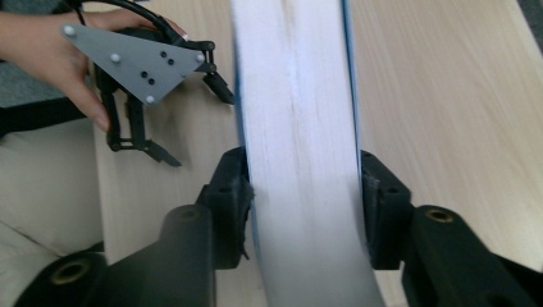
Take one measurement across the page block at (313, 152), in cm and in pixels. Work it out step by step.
Physical span: about 3.3 cm
Opposite edges: (248, 162), (356, 146)
Apparent span = sqrt((356 - 248)^2 + (162 - 146)^2) = 109 px
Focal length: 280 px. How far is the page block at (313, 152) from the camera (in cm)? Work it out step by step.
Depth = focal length * physical span / apparent span = 280 * 3.3 / 109 = 8.5 cm
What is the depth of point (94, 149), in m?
0.39
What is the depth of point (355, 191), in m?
0.08
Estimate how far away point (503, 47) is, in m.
0.38
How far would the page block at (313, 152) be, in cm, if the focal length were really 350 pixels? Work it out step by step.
Depth = focal length * physical span / apparent span = 350 * 3.3 / 109 = 10.6 cm
